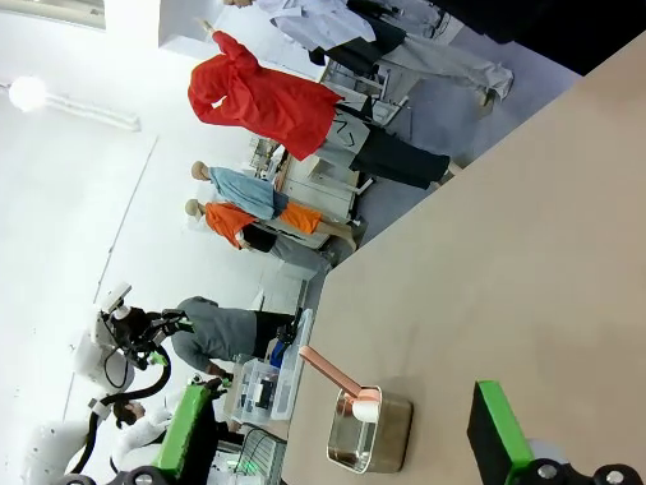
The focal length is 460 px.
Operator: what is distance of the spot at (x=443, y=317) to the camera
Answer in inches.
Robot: 24.6
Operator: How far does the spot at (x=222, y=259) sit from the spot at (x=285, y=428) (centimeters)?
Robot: 203.0
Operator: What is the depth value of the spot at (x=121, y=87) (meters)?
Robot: 3.594
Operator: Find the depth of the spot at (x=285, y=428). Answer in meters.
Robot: 2.062
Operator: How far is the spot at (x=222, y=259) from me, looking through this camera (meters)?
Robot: 3.839
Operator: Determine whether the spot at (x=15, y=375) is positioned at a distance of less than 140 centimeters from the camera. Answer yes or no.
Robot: No.
